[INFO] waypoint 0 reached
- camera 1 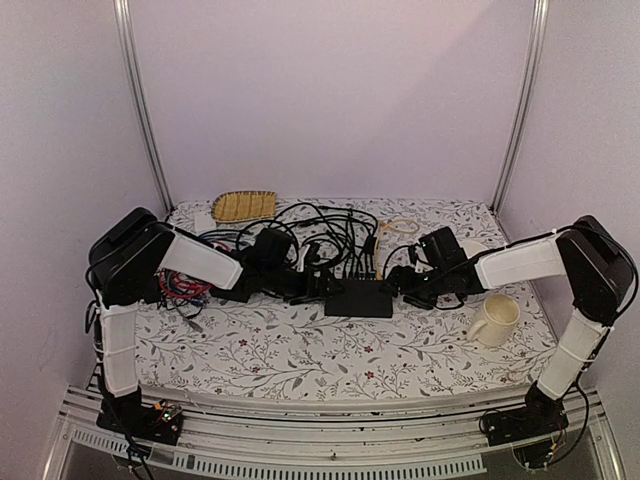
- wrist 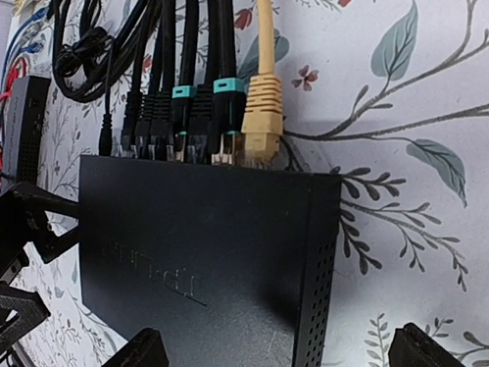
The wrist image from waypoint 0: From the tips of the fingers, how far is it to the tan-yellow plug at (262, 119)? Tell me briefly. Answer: 0.076 m in a straight line.
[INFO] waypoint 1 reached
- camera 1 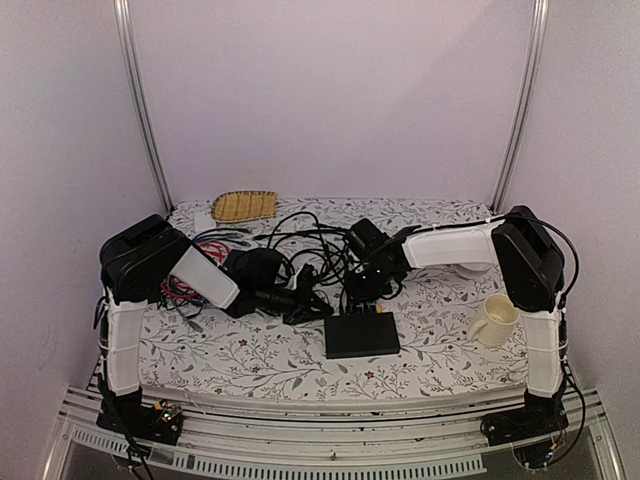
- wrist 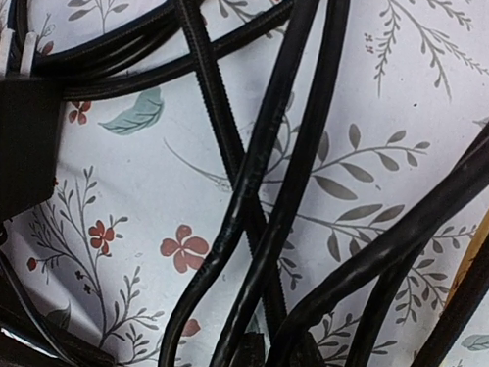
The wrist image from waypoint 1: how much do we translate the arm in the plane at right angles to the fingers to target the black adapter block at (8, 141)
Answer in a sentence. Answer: The move is 0.092 m left and 0.059 m up.
